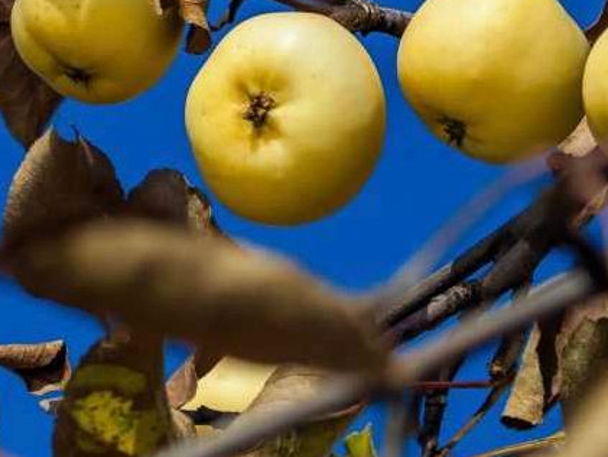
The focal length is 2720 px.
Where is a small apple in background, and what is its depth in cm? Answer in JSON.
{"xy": [286, 117], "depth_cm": 74.8}
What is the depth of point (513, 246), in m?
0.71
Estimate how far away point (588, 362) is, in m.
0.69
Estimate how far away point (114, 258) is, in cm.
44.4
